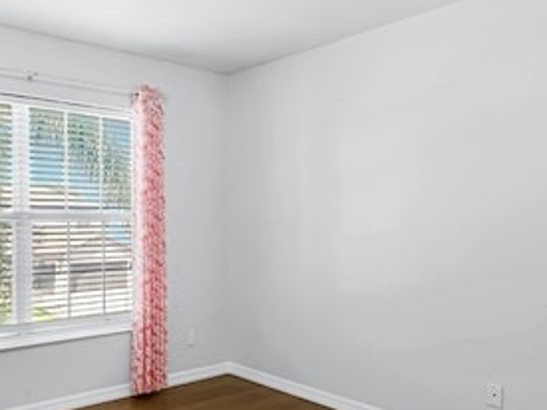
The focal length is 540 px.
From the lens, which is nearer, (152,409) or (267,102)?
(152,409)

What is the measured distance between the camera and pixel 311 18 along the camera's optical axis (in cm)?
361

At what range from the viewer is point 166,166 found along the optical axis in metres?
4.25

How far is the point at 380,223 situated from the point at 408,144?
0.54m

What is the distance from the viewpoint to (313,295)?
4.14 meters

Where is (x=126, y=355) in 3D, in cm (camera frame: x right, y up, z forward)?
(-110, -111, 386)

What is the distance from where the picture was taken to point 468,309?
3.43m

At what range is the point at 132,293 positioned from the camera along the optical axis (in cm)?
397

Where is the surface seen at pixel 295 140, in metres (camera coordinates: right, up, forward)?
(0.12, 0.49, 4.28)

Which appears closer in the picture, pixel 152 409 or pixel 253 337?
pixel 152 409

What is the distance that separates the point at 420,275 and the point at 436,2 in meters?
1.62

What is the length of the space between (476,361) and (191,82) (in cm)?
283

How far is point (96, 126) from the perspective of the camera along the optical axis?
3821mm

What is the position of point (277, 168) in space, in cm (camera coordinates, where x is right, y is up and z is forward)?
(-1, 28, 438)

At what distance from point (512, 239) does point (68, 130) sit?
2.79m

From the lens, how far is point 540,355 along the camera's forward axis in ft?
10.4

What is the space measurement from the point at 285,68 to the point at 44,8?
1.94m

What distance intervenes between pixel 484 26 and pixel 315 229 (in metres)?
1.63

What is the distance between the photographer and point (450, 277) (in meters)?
3.51

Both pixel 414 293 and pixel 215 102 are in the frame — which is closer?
pixel 414 293

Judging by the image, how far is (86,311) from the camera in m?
3.73
